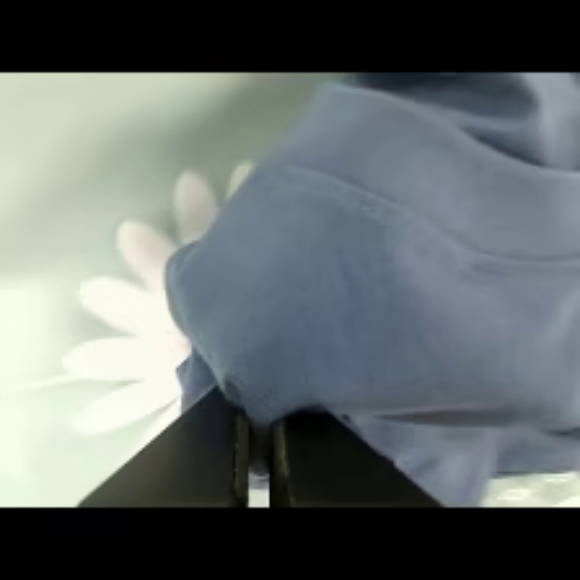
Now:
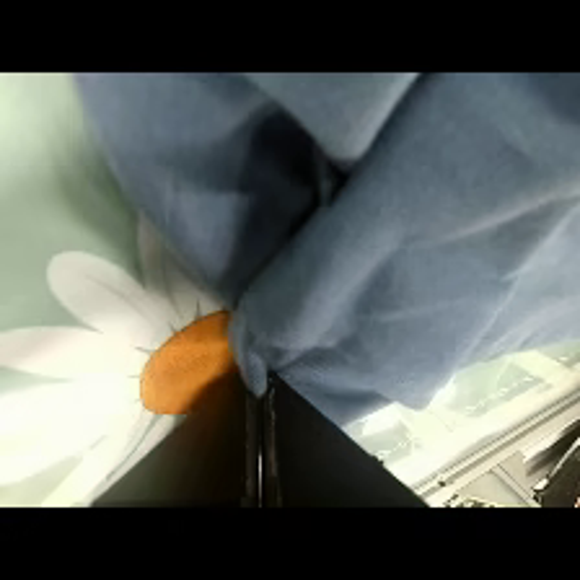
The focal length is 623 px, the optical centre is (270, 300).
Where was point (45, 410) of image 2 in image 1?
[119, 362]
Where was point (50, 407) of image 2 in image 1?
[123, 361]
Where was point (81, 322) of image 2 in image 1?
[140, 283]
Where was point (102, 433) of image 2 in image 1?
[167, 400]
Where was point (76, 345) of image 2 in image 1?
[138, 304]
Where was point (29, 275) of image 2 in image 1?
[101, 236]
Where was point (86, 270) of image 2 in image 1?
[140, 238]
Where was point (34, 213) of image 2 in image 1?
[101, 189]
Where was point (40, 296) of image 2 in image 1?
[109, 255]
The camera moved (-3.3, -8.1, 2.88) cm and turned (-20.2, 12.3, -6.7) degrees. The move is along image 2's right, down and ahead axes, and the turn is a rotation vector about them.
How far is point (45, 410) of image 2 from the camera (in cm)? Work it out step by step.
Match in image 1: (119, 362)
Lens distortion: small
Corrected for the turn = (119, 362) rotated by (20.2, -12.3, 6.7) degrees = (-35, 105)
Parallax in y = 105 - 410 = -305 px
Pixels from centre = 105 - 300 = -195 px
Depth = (focal length * move down - pixels from centre * move ahead) / parallax = (623 * (-8.1) - (-195) * 2.88) / (-305) = (-5046.3 - (-561.6)) / (-305) = -4484.7 / (-305) = 14.7 cm
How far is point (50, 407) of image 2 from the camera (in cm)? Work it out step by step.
Match in image 1: (123, 361)
Lens distortion: small
Corrected for the turn = (123, 361) rotated by (20.2, -12.3, 6.7) degrees = (-31, 104)
Parallax in y = 104 - 407 = -303 px
Pixels from centre = 104 - 300 = -196 px
Depth = (focal length * move down - pixels from centre * move ahead) / parallax = (623 * (-8.1) - (-196) * 2.88) / (-303) = (-5046.3 - (-564.48)) / (-303) = -4481.82 / (-303) = 14.8 cm
